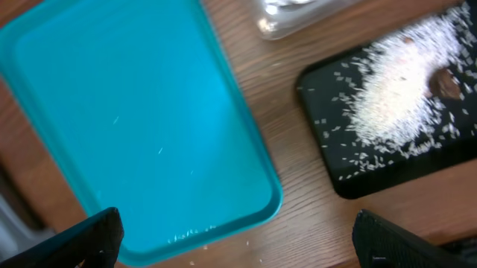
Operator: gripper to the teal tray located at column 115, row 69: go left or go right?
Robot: I'd say left.
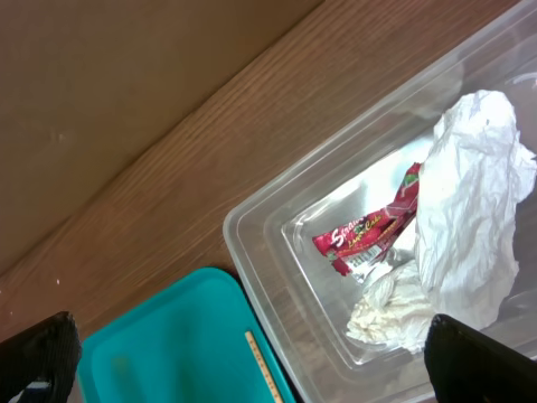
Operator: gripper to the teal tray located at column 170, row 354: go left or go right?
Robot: I'd say left.
